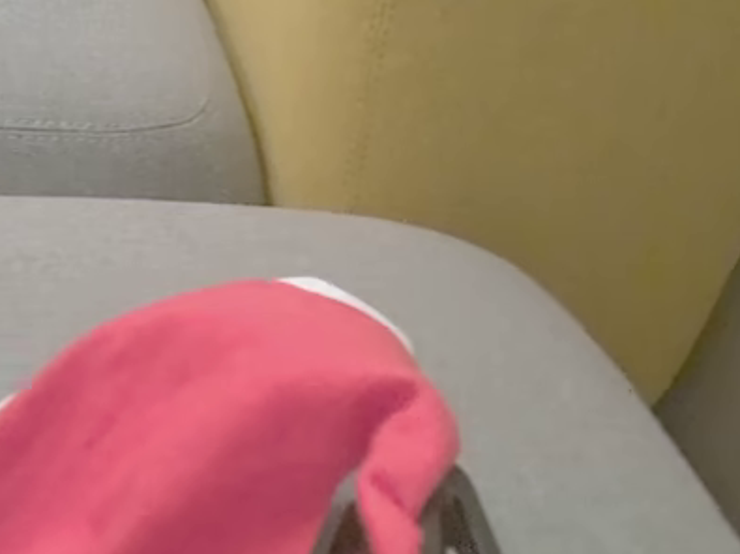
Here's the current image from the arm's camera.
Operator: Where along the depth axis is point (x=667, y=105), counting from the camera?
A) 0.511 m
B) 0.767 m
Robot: A) 0.511 m
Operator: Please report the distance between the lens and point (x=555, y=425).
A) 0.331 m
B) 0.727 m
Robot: A) 0.331 m
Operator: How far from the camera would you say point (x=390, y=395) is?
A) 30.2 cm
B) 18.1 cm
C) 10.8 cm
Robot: C) 10.8 cm
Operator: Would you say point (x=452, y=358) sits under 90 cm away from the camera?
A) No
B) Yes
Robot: B) Yes
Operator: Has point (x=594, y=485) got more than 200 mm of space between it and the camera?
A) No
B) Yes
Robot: B) Yes
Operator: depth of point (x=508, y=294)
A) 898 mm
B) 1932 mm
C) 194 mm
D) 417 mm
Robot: D) 417 mm
